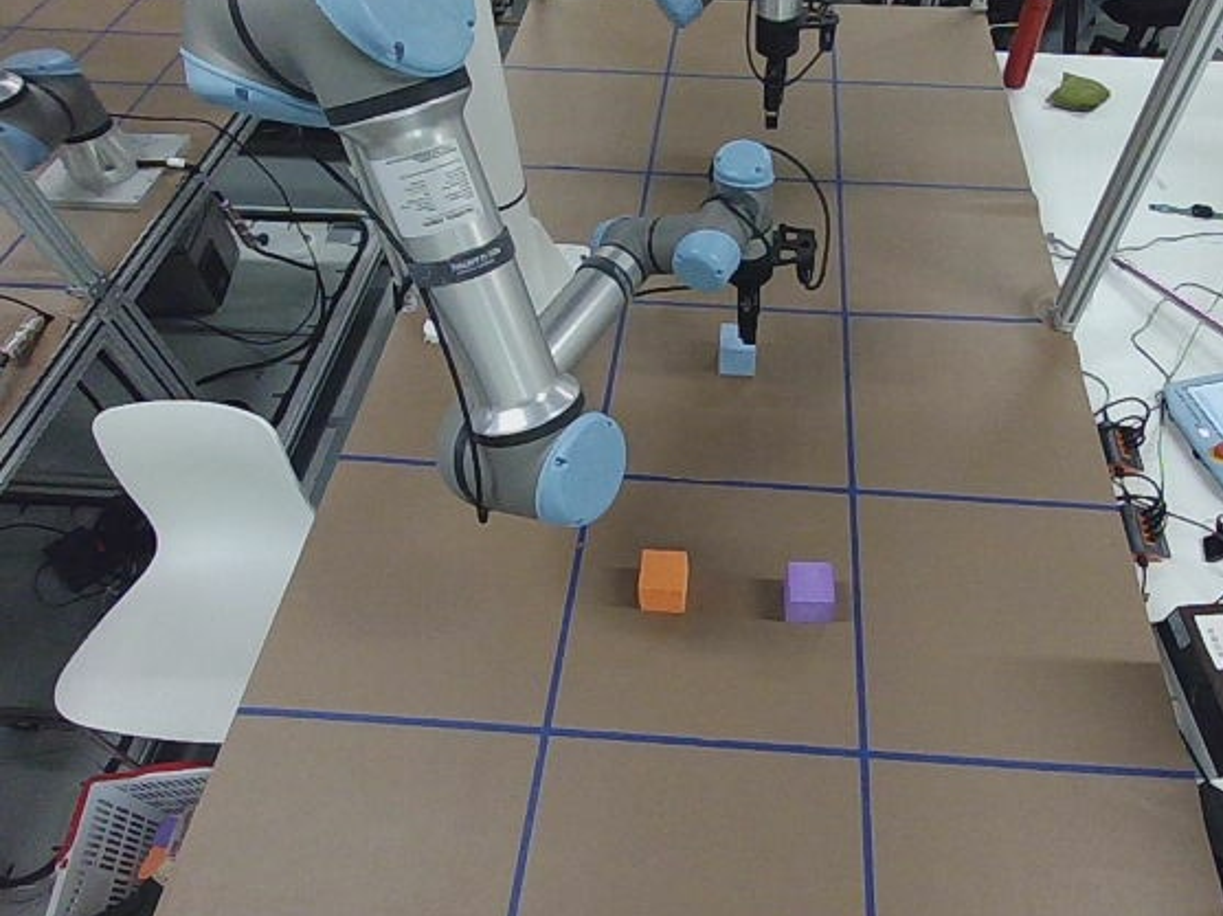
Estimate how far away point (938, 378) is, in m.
1.370
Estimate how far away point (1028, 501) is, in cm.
122.0
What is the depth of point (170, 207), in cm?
168.7
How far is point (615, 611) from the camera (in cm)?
111.4
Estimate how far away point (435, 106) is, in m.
0.611
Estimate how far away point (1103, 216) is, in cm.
125.8
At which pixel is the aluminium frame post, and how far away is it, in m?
(1149, 159), 1.157 m
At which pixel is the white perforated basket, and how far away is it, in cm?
(128, 822), 166.3 cm
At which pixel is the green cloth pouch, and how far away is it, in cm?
(1074, 93), 204.1 cm
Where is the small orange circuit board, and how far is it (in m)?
(1123, 444), 1.375 m
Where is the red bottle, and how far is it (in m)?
(1030, 29), 1.987 m
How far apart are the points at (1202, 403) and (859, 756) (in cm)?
95.4
